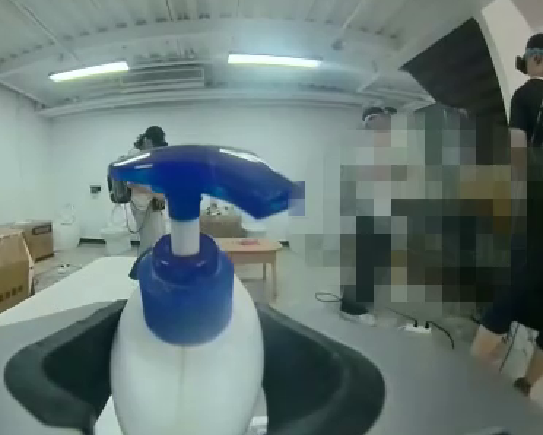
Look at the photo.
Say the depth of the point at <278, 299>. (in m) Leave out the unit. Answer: 1.990
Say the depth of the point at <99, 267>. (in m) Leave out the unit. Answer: 0.898
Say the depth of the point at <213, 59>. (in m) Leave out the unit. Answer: 2.456
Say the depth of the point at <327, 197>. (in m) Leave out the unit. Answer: 3.942
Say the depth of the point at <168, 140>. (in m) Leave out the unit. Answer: 3.142
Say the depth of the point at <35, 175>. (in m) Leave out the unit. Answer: 2.266
